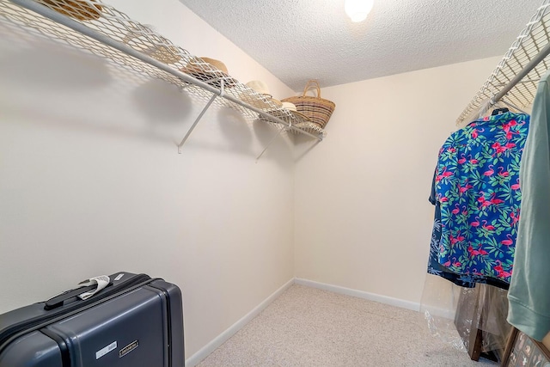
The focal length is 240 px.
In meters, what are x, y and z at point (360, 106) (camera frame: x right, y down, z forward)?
(0.81, -0.73, 2.32)

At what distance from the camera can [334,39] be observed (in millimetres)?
1663

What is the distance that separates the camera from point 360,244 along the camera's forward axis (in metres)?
2.36

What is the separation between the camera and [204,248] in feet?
5.10

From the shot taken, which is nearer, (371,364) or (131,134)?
(131,134)

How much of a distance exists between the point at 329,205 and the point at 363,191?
14.5 inches

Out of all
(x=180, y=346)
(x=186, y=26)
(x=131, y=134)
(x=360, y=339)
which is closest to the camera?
(x=180, y=346)

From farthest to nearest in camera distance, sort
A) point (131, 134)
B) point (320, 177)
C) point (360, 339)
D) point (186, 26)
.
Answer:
point (320, 177), point (360, 339), point (186, 26), point (131, 134)

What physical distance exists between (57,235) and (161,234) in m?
0.45

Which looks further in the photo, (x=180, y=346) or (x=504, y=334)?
(x=504, y=334)

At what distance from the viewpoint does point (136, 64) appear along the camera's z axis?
1.10 meters

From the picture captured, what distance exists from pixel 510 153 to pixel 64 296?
1.86m

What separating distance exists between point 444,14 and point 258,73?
1.28 metres

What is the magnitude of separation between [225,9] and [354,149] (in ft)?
5.14

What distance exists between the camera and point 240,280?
1.88 m

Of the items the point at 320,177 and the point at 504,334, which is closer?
the point at 504,334

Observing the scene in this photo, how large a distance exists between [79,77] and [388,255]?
247cm

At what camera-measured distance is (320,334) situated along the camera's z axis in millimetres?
1806

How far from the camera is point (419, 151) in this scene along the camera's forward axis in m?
2.09

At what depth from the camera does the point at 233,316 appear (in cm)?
181

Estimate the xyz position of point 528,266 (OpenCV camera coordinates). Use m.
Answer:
(0.59, 0.19, 0.57)

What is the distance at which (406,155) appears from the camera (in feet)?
7.04

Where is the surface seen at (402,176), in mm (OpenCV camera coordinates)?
(1130, -61, 2166)
